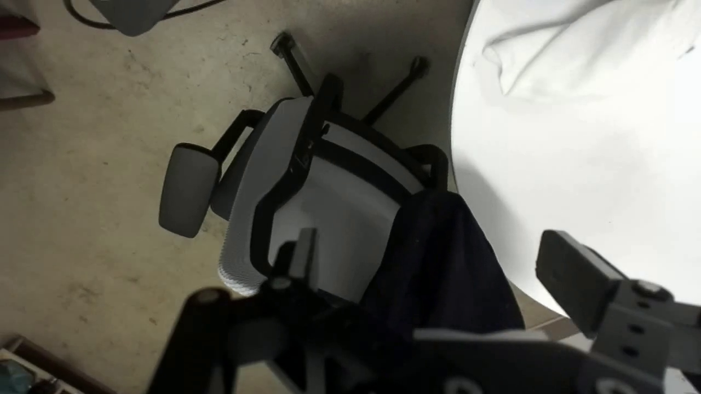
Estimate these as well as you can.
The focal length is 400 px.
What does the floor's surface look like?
Mottled, with stains and scuffs
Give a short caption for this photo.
Office chair beside a white table
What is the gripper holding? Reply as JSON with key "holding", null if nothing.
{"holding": null}
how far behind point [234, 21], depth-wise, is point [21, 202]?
Around 0.46 m.
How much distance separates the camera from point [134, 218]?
Around 1.73 m.
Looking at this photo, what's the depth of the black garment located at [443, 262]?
Around 0.43 m.
